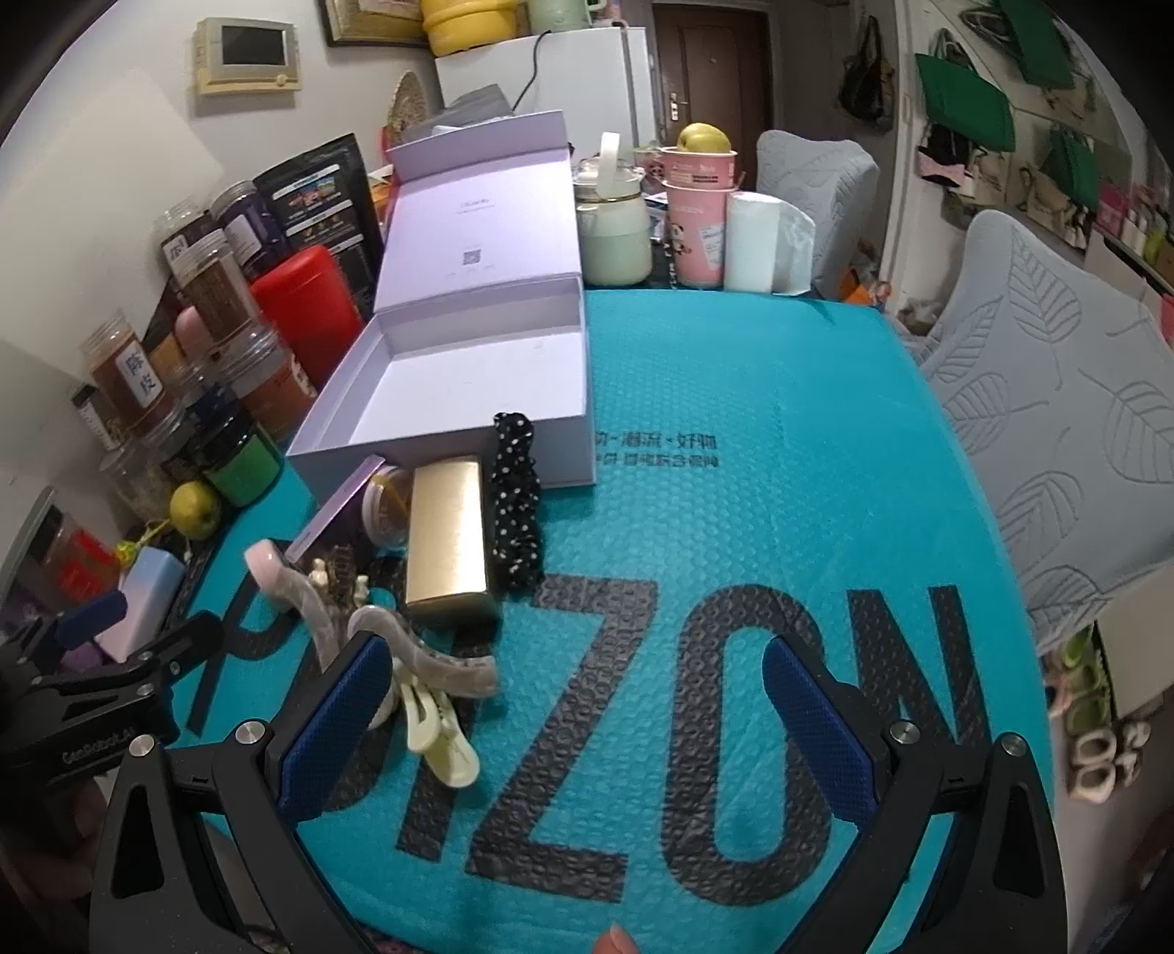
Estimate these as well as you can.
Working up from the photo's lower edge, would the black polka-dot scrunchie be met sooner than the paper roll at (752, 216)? yes
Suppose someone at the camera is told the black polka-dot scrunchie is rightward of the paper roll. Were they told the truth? no
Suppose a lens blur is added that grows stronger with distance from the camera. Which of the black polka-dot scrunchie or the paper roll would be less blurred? the black polka-dot scrunchie
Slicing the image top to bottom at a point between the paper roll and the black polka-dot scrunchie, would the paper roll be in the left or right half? right
